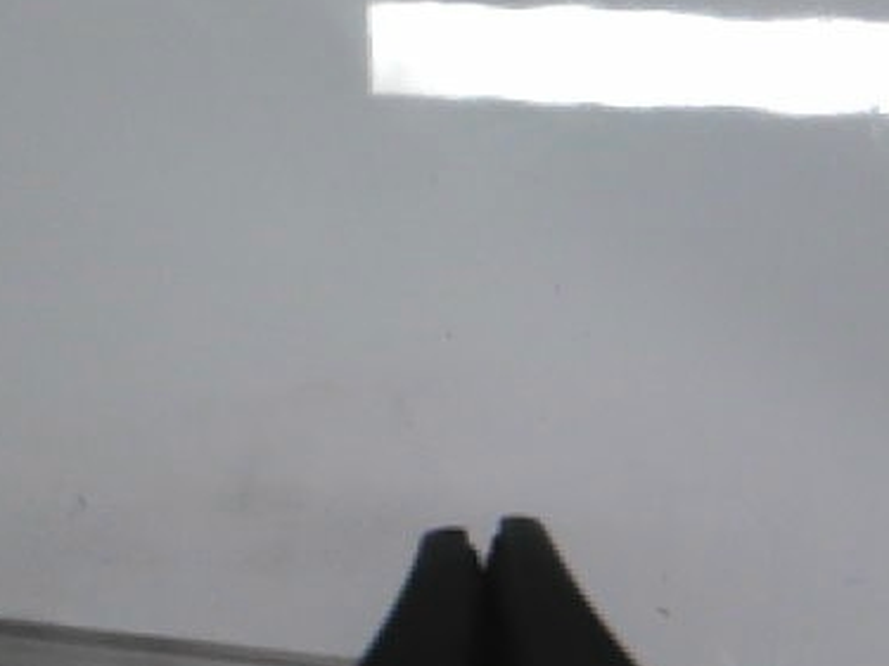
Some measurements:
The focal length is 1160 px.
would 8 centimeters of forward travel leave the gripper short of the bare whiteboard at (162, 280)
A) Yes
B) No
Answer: A)
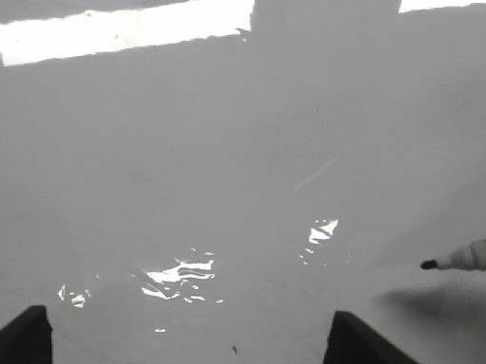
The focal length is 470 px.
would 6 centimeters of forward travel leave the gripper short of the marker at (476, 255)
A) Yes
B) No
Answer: A)
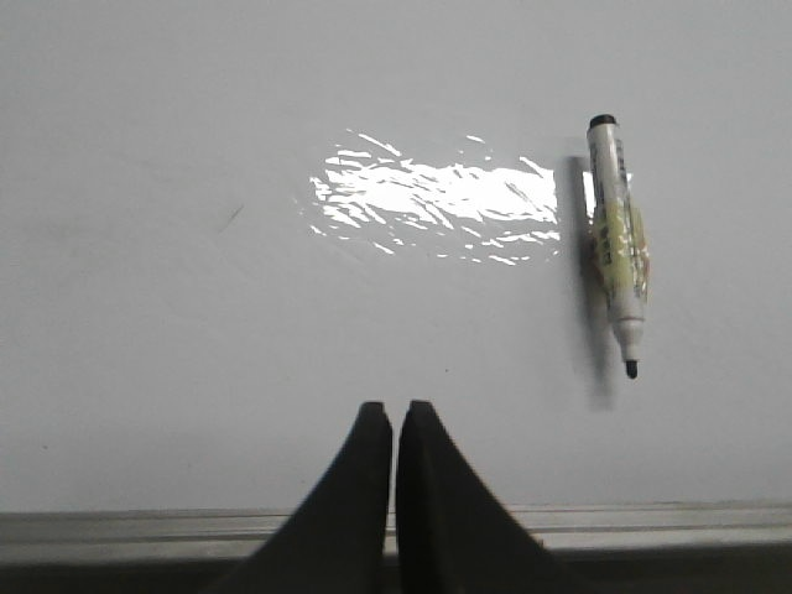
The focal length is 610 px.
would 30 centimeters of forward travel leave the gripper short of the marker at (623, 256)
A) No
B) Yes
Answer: A)
